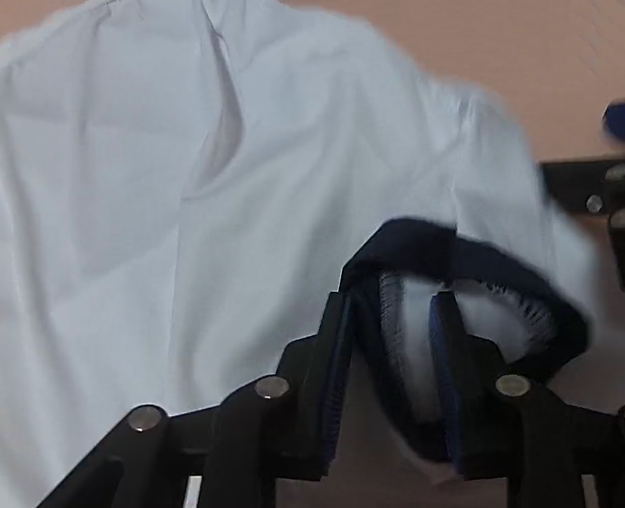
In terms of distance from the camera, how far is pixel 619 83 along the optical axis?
6.84 inches

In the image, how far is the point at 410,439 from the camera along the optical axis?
114mm

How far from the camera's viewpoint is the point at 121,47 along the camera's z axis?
23.0cm

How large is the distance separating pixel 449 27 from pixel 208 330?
0.657ft

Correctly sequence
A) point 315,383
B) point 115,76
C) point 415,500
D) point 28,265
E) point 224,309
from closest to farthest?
point 315,383 → point 415,500 → point 224,309 → point 28,265 → point 115,76

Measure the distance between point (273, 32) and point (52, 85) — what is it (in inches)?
6.30

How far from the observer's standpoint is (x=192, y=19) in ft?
0.750

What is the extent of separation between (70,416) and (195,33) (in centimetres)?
21.0

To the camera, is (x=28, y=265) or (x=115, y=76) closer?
(x=28, y=265)

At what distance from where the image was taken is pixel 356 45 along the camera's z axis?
17.0 cm

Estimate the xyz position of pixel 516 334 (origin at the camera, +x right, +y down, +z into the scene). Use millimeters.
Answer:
(59, 26, 114)

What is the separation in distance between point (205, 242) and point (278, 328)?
0.045 metres

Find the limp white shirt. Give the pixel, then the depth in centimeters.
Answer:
(155, 152), 18.5 centimeters

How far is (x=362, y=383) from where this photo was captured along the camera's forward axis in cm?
12.6

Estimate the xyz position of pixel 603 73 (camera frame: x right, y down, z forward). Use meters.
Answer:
(0.160, -0.098, 0.178)

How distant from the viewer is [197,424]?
3.29 inches

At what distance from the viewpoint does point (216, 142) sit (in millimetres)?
177

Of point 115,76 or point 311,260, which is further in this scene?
point 115,76
